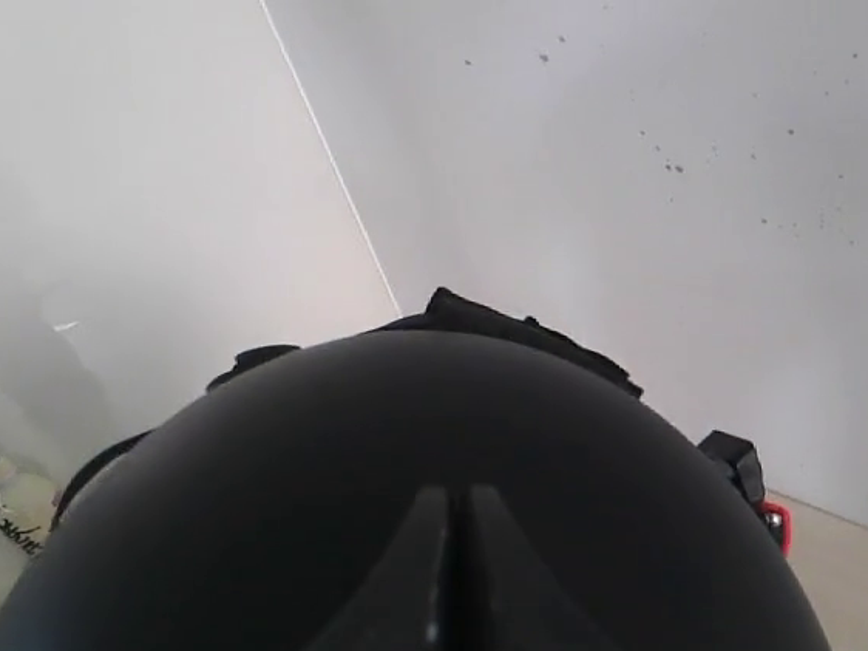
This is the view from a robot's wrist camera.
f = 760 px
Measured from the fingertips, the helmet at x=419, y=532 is 2.3 centimeters away.
